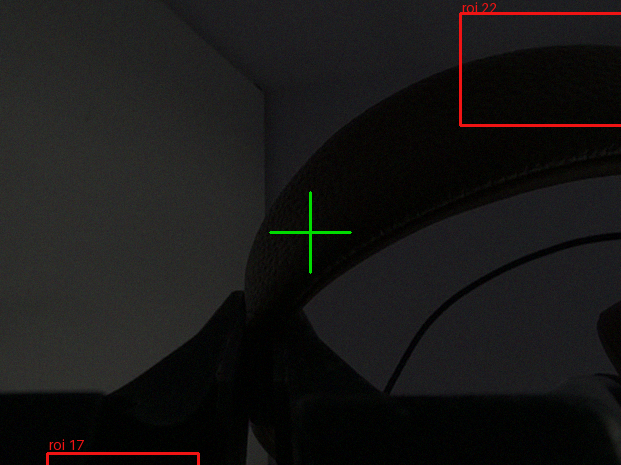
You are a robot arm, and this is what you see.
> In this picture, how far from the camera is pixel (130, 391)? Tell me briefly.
About 7.9 centimeters from the camera.
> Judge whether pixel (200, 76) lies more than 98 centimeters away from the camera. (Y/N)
N
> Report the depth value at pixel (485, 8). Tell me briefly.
Around 73.0 centimeters.
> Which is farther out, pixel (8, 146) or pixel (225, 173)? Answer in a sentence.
Pixel (225, 173) is deeper.
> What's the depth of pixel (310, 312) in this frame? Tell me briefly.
Estimated at 91.8 centimeters.
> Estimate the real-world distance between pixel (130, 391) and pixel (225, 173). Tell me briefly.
Around 73.9 centimeters.
